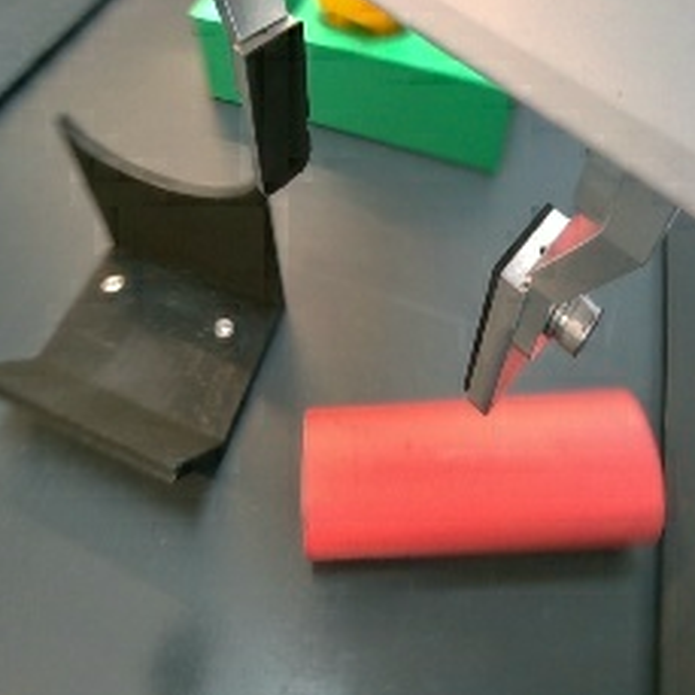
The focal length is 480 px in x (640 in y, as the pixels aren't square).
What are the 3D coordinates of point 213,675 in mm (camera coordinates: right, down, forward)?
(-57, 104, 199)

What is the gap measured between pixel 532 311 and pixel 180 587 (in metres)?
0.181

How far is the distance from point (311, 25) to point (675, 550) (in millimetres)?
314

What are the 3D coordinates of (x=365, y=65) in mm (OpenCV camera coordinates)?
(12, -141, 315)

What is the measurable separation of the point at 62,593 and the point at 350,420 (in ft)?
0.478

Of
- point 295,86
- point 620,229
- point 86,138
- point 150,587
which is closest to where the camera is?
point 620,229

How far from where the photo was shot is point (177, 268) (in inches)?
11.41

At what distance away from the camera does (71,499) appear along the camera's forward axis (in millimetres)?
236

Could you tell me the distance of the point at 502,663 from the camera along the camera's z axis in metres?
0.196

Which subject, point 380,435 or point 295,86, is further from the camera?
point 380,435

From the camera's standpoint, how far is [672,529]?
0.678 feet

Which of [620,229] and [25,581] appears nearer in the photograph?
[620,229]

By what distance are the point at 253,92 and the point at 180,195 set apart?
114mm

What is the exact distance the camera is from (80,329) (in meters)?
0.274

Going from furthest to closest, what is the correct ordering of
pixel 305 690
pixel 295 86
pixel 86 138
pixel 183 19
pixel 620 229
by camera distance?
1. pixel 183 19
2. pixel 86 138
3. pixel 305 690
4. pixel 295 86
5. pixel 620 229

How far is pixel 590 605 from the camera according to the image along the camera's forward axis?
20.5cm

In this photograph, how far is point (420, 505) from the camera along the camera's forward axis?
194mm

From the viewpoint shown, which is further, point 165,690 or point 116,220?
point 116,220

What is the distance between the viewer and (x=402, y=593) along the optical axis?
21.1cm

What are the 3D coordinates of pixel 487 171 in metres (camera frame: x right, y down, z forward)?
(0.097, -0.092, 0.329)

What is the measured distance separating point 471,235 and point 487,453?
139 mm

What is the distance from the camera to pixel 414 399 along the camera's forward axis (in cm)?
25.4

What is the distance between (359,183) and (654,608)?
247mm
